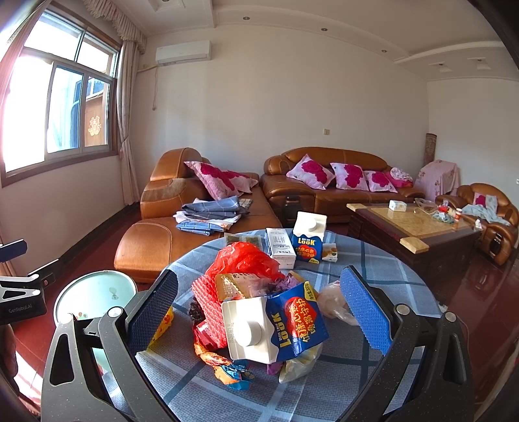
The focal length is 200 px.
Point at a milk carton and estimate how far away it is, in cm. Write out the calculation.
Pixel: (310, 226)
Opposite edges: (292, 234), (323, 239)
Size in pixels = √((323 − 292)² + (239 − 234)²) = 31 px
Actual size ≈ 7.2 cm
Depth = focal length × actual size / size in pixels = 200 × 7.2 / 31 = 46.5 cm
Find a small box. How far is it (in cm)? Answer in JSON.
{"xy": [395, 205], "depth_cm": 131.9}
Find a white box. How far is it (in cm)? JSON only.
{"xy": [280, 249], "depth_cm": 43.9}
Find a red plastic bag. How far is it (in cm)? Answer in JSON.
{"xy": [240, 257], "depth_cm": 27.2}
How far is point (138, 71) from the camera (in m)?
2.034
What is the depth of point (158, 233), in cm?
105.0
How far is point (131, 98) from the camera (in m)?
2.054
